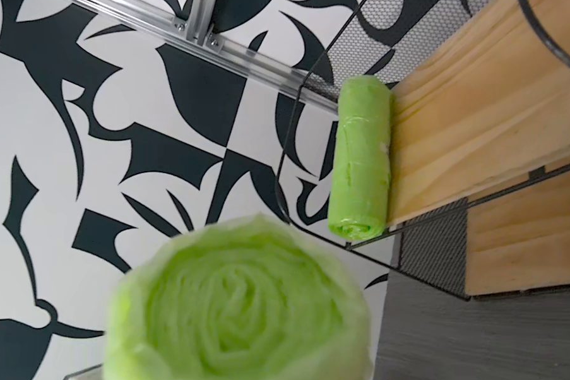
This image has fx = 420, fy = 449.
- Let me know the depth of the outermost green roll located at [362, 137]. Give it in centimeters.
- 38.8 cm.
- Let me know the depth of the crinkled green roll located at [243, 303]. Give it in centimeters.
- 7.7 cm.
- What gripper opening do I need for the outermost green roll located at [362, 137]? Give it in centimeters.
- 4.9 cm.
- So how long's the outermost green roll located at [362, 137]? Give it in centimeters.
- 15.0 cm.
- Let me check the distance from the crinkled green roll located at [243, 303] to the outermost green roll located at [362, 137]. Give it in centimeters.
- 33.5 cm.
